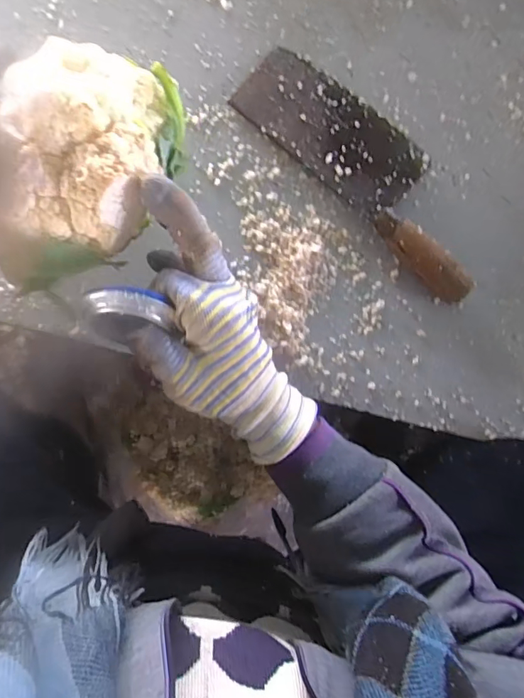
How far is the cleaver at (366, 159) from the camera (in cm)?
40.4
